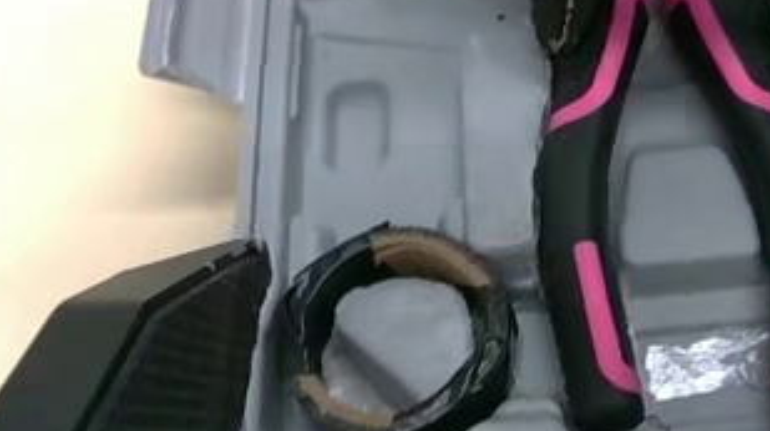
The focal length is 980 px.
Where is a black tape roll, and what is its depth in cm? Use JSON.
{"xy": [389, 252], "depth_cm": 18.8}
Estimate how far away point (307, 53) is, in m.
0.223
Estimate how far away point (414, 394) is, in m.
0.178
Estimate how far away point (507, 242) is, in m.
0.193
